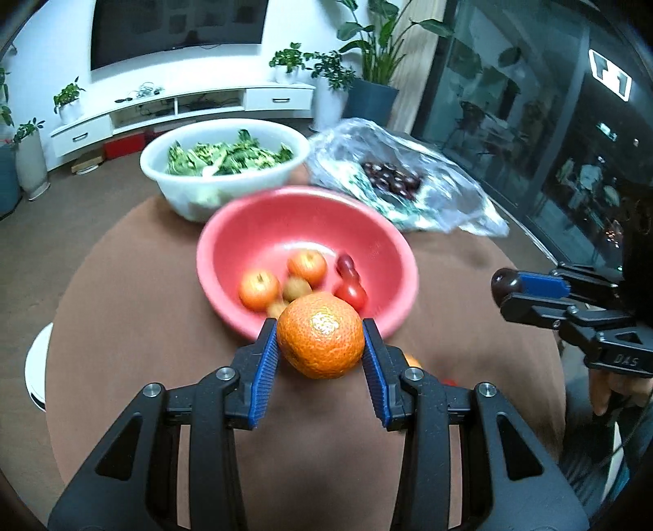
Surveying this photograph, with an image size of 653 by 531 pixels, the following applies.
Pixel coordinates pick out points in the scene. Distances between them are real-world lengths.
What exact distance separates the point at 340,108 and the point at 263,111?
0.658 meters

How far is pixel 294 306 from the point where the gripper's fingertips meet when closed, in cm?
2.9

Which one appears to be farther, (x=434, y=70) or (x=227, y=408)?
(x=434, y=70)

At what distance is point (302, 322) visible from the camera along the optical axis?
0.325 feet

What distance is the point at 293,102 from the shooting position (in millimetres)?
1631

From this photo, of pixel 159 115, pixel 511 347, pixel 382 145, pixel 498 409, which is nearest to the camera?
pixel 498 409

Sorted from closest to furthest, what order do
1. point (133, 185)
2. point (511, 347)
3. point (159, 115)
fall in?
1. point (511, 347)
2. point (133, 185)
3. point (159, 115)

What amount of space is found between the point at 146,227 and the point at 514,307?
1.304ft

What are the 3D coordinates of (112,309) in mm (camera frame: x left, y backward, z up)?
(215, -194, -50)

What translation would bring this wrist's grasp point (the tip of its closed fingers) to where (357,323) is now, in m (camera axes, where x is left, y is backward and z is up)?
(-0.017, 0.026, 0.008)

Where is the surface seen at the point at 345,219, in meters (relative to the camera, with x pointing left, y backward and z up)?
(-0.030, -0.286, 0.048)

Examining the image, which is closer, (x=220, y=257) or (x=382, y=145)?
(x=220, y=257)

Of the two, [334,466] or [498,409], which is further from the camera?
[334,466]

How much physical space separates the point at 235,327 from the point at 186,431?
94 millimetres

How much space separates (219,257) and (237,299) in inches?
1.58

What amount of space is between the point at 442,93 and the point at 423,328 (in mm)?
2899

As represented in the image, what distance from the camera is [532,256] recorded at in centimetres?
134.0

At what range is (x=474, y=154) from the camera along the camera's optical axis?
82.77 inches

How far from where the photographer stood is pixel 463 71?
186.4 cm

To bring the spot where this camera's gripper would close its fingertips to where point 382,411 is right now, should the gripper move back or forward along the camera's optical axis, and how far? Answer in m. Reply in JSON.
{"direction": "back", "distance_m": 0.062}

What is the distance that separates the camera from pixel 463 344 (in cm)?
23.9

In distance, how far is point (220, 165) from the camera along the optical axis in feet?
0.987

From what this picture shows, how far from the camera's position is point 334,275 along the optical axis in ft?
0.908

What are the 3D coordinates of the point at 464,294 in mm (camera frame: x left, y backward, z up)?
(-193, -294, -44)

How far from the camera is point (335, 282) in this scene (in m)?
0.270

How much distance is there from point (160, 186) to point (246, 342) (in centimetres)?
21.0

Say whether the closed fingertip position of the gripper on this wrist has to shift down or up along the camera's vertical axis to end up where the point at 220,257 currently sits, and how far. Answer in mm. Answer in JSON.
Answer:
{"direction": "up", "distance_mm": 38}
